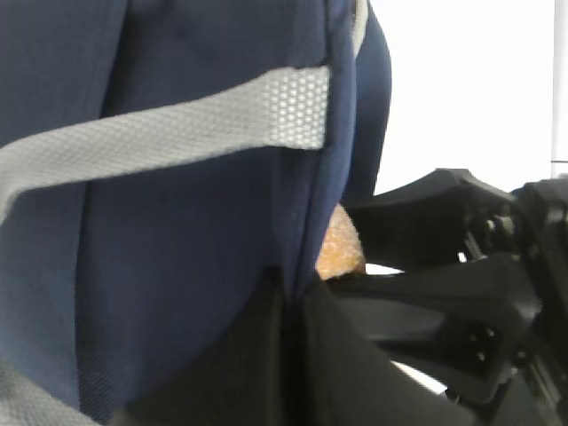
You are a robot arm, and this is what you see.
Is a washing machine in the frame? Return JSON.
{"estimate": false}

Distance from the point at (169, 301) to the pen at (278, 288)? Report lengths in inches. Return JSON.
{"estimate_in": null}

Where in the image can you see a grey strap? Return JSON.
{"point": [168, 133]}

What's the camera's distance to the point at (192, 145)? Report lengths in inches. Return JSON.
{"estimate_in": 4.3}

